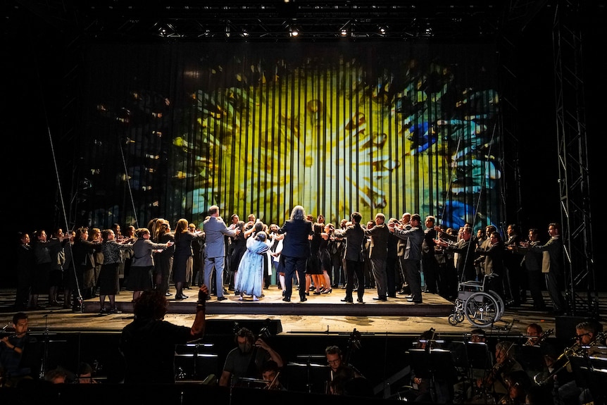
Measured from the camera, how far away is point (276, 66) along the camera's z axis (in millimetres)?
13344

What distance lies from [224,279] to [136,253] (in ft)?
13.0

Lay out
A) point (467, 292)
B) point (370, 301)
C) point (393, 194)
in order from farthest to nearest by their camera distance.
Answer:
point (393, 194) → point (370, 301) → point (467, 292)

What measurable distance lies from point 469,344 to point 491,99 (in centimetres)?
1003

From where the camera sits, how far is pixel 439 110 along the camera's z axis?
1284cm

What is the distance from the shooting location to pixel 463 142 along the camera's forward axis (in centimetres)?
1268

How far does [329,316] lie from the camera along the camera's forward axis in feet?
25.4

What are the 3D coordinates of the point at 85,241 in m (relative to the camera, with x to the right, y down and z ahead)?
(-3.64, 0.66, 8.19)

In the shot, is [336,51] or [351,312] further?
[336,51]

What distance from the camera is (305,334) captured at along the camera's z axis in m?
5.10

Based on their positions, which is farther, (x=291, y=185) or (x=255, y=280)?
(x=291, y=185)

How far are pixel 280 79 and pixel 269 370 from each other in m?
10.6

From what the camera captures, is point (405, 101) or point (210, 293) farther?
point (405, 101)

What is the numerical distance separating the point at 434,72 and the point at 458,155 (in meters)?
2.31

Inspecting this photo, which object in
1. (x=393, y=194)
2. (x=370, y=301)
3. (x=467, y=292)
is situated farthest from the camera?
(x=393, y=194)

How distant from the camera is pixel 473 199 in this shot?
12.5 metres

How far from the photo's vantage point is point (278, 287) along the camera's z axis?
11.5 metres

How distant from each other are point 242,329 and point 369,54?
10.6 meters

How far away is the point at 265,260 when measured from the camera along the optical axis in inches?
417

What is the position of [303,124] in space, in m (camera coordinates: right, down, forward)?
(-0.01, -2.11, 13.23)

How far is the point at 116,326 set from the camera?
266 inches

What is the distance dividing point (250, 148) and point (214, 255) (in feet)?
18.4

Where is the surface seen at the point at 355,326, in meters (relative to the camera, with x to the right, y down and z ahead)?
(0.72, 1.72, 6.81)
